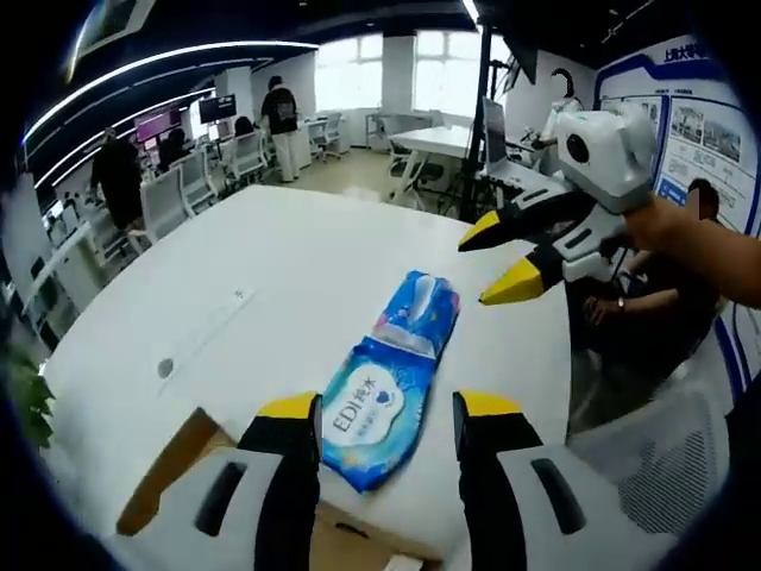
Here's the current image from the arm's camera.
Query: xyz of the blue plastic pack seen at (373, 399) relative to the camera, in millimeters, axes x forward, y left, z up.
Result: [259, 17, -129]
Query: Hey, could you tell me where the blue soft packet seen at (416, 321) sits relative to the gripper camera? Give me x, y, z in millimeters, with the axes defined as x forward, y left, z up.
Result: [324, -36, -51]
